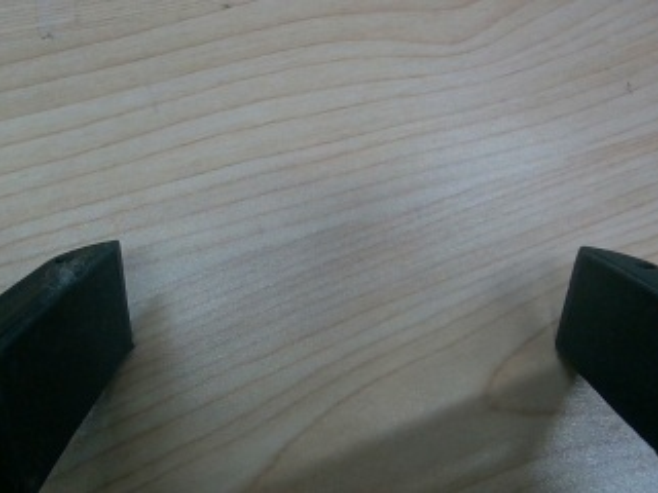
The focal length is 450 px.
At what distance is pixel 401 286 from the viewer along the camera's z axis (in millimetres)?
103

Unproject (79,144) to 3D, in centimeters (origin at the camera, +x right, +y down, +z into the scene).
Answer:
(-6.7, -2.7, 11.5)

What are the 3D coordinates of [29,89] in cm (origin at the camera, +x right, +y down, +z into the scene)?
(-8.5, -4.5, 12.2)

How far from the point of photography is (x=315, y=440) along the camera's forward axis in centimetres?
8.9

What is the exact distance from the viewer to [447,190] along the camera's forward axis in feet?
0.38

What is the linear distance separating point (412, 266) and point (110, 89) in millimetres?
97

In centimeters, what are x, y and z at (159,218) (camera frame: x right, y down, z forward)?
(-4.2, -0.7, 10.7)

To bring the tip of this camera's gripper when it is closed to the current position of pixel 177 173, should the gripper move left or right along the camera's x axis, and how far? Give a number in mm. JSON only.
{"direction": "left", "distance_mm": 42}

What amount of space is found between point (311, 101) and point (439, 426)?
88 mm

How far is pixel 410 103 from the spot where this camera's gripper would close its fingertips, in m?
0.05

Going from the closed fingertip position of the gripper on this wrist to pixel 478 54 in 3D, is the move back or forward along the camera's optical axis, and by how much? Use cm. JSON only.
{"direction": "forward", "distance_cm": 2.2}

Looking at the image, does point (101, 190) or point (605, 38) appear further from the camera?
point (605, 38)

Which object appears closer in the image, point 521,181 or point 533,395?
point 533,395

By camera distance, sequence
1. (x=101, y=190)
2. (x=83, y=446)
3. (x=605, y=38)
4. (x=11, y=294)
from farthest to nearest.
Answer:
(x=605, y=38) > (x=101, y=190) > (x=83, y=446) > (x=11, y=294)

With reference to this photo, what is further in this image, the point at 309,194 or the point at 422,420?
the point at 309,194

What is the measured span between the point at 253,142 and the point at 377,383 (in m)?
0.07

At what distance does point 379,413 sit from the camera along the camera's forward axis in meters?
0.09

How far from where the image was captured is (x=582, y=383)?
3.79 inches

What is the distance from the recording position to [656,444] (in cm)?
6.8

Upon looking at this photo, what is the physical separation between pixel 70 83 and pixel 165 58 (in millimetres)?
28

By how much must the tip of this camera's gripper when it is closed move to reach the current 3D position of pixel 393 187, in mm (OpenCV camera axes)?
(14, -22, 0)

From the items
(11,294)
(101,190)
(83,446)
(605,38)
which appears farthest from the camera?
(605,38)

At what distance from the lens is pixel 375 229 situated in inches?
4.30

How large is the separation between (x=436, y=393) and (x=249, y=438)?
0.04 metres

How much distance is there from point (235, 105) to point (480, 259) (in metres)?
0.08

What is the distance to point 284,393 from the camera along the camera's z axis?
92 mm

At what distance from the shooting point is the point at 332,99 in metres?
0.12
